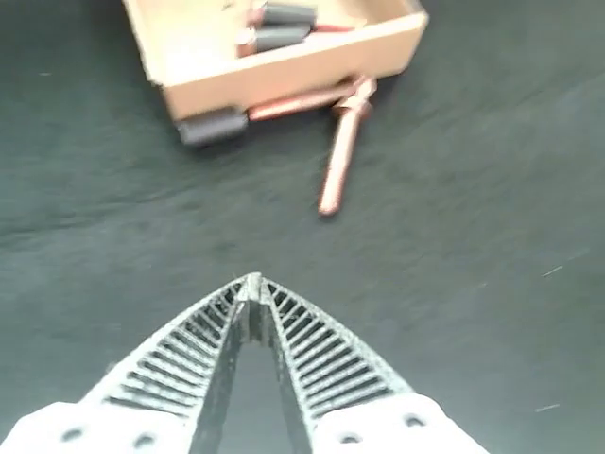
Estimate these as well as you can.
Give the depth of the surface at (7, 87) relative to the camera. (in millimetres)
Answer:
242 millimetres
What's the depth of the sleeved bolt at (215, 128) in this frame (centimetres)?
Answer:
22.2 centimetres
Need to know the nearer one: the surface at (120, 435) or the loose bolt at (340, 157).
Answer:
the surface at (120, 435)
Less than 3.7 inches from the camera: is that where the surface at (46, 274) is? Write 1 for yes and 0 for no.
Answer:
0
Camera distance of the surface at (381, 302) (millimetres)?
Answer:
207 millimetres
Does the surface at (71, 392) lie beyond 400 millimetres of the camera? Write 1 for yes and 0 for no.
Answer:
0
